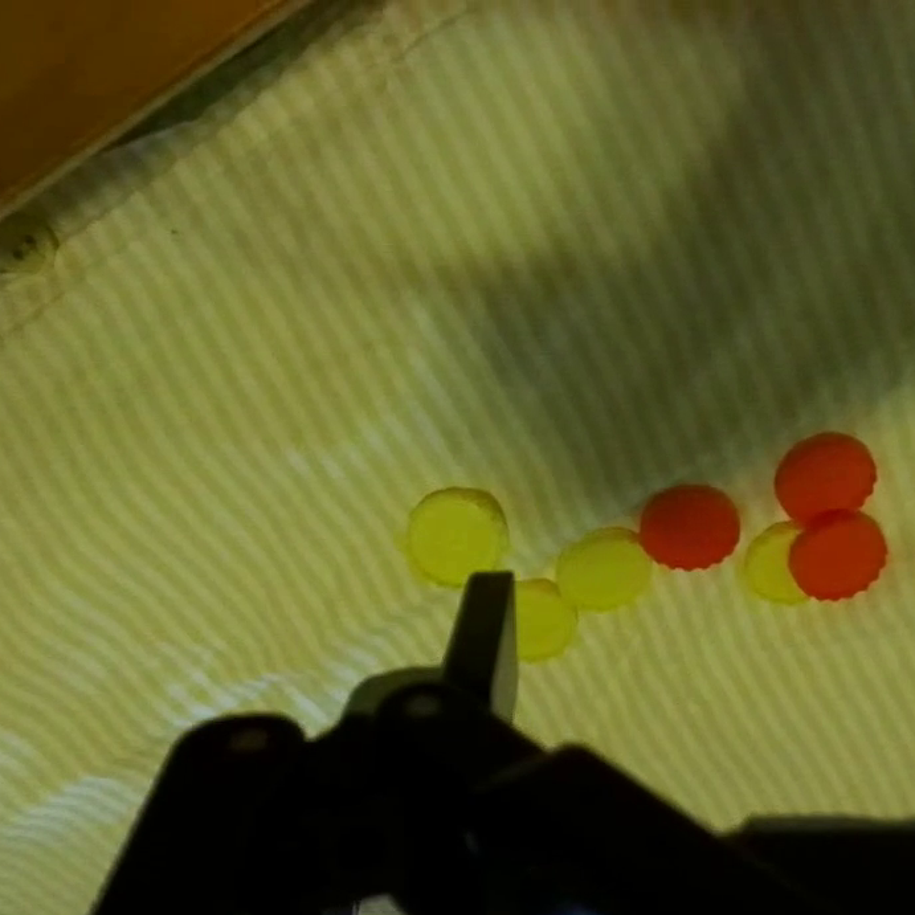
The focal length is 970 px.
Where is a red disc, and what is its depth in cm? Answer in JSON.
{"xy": [838, 558], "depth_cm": 31.3}
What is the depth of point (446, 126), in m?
0.256
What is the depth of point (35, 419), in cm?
28.7
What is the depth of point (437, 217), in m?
0.265
